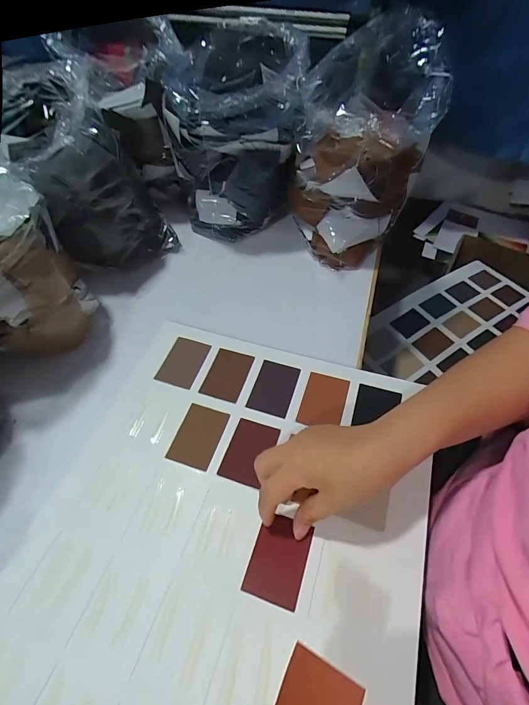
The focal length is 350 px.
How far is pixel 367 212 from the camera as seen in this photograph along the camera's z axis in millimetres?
496

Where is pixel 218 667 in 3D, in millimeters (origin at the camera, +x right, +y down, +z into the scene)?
(-36, 247, 277)

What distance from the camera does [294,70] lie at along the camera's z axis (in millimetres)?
469

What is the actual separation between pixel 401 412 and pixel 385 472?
0.199 ft

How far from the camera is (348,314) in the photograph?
0.56 m

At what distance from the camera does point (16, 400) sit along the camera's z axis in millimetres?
425

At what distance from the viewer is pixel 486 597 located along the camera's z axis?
0.26m

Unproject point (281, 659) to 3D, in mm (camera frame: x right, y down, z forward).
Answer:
(13, 239, 275)

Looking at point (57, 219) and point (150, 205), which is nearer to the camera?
point (57, 219)

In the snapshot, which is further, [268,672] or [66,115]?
[66,115]

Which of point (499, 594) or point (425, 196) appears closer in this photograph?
point (499, 594)

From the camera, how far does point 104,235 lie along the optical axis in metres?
0.51

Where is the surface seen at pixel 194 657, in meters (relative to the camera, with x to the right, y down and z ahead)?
(-0.056, 0.243, 0.282)

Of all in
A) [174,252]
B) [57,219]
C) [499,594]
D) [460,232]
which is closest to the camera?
[499,594]

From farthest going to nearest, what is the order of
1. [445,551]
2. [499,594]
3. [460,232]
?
[460,232]
[445,551]
[499,594]

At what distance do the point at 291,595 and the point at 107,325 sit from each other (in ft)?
1.27

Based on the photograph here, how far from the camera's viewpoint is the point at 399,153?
460 millimetres

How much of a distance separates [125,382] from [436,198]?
163.7cm

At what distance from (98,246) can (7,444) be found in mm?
290

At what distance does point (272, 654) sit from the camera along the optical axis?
278 millimetres

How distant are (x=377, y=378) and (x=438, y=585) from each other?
203mm

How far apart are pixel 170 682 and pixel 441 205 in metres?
1.80

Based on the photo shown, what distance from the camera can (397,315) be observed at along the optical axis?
0.72 meters
